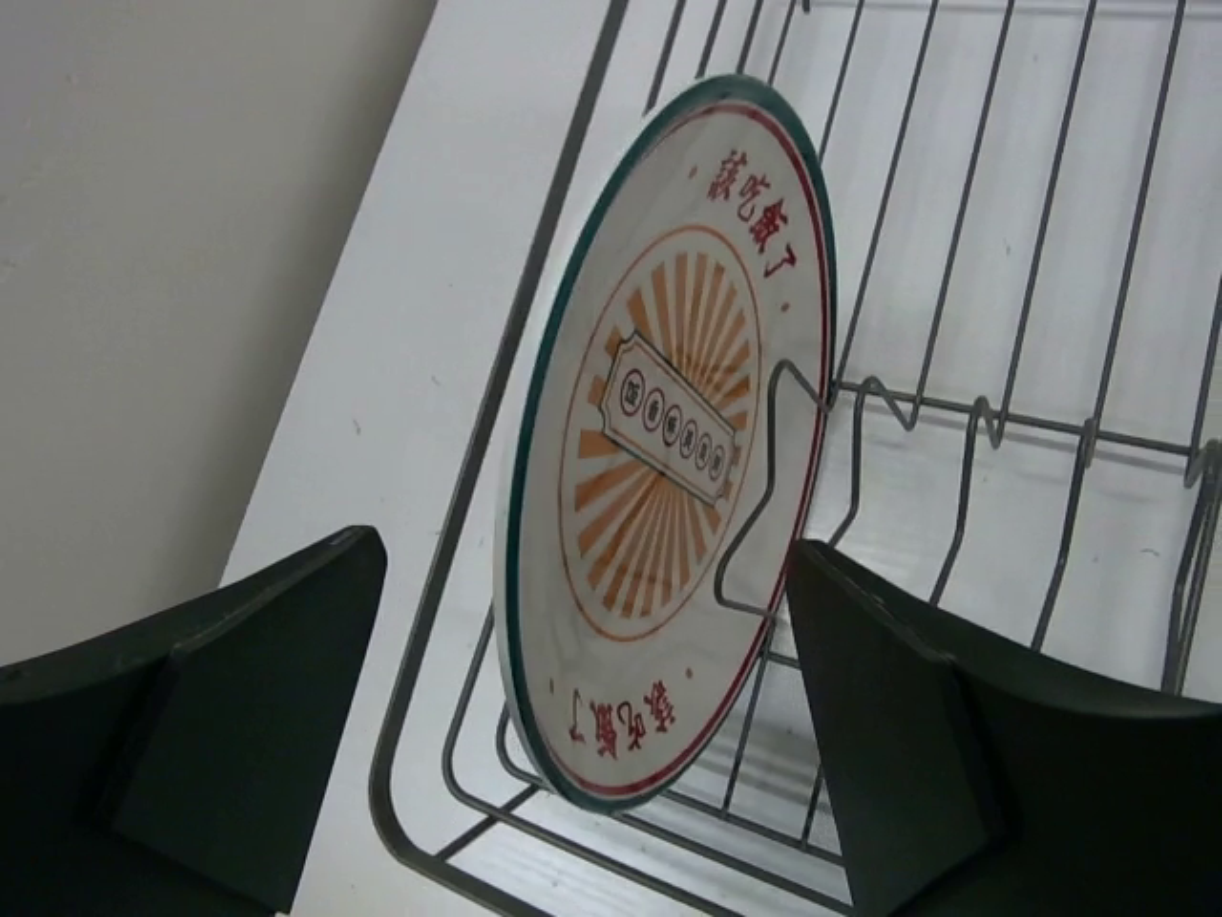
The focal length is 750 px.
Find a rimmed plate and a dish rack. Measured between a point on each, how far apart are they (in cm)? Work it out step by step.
Rimmed plate: at (697, 285), depth ≈ 22.3 cm
Dish rack: at (1066, 297), depth ≈ 30.2 cm
Gap across the image ≈ 16.0 cm
Depth gap = 30.2 - 22.3 = 7.9 cm
Total distance = √(gap across the image² + depth gap²) = √(16.0² + 7.9²) = 17.8 cm
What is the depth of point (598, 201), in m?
0.155
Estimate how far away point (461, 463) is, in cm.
36.1
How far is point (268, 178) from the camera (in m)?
0.377
